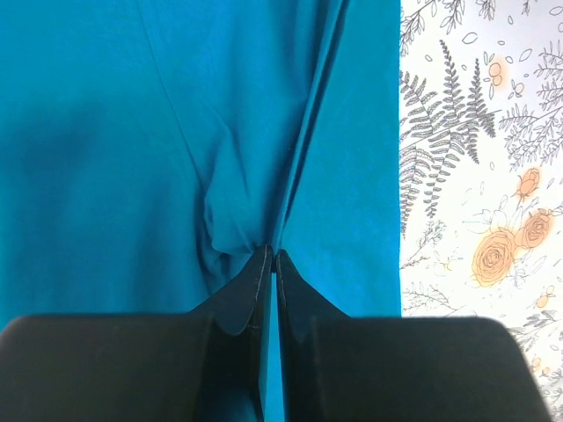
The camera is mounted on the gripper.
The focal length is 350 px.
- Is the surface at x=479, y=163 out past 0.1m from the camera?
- yes
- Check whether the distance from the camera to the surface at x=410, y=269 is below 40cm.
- yes
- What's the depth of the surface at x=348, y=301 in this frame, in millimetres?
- Around 196mm.
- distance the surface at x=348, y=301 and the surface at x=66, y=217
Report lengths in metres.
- Around 0.147m.
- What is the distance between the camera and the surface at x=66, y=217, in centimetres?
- Roughly 13.9cm from the viewpoint.
